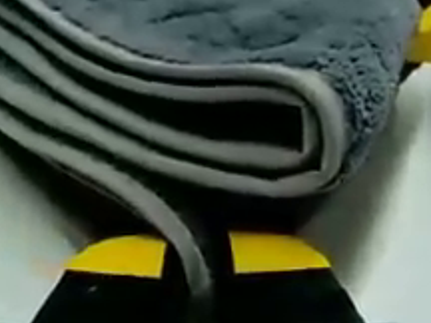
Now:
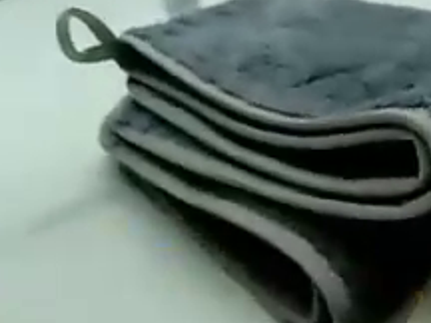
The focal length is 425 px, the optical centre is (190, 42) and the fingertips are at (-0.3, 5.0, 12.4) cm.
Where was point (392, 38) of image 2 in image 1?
out of view
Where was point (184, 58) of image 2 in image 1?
out of view
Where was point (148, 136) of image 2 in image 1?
out of view
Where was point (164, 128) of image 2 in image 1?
[1, 61]
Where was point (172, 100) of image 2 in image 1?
[13, 29]
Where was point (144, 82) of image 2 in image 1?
out of view
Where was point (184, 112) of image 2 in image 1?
[25, 44]
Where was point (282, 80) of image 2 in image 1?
[139, 14]
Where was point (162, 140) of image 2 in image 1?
out of view
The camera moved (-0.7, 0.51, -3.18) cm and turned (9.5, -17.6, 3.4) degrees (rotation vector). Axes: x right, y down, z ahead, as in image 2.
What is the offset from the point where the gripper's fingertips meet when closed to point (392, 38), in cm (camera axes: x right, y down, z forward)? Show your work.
Same point in image 1: out of view, so can't triangulate
Depth ≈ 16.9 cm
Right of the camera ≈ 8.7 cm
Down from the camera ≈ -0.2 cm
From the fingertips = (right, down, depth) - fingertips = (8.7, -0.2, 16.9) - (-0.3, 5.0, 12.4) = (9.0, -5.2, 4.5) cm
Between the fingers? no
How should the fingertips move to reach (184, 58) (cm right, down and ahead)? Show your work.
Same point in image 1: out of view, so can't triangulate
Depth ≈ 18.7 cm
Right of the camera = (x - centre x) * depth / focal length = (184 - 190) * 18.7 / 425 = -0.3 cm
Down from the camera = (y - centre y) * depth / focal length = (58 - 42) * 18.7 / 425 = 0.7 cm
From the fingertips = (right, down, depth) - fingertips = (-0.3, 0.7, 18.7) - (-0.3, 5.0, 12.4) = (0.0, -4.3, 6.3) cm
Between the fingers? no
